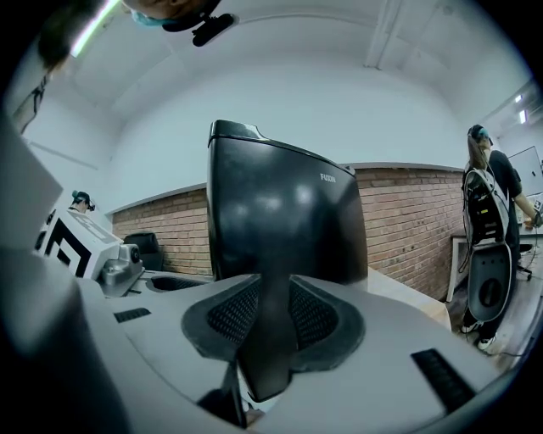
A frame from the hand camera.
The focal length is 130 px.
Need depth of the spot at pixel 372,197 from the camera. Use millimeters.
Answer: About 804 millimeters.
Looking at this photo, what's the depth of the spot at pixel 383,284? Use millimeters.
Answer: About 462 millimeters.
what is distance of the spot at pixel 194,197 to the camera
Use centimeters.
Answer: About 97.9 centimeters.
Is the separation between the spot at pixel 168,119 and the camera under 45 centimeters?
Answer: No.
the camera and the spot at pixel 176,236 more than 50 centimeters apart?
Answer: Yes.
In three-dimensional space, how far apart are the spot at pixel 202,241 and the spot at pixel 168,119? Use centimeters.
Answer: About 137.6 centimeters.
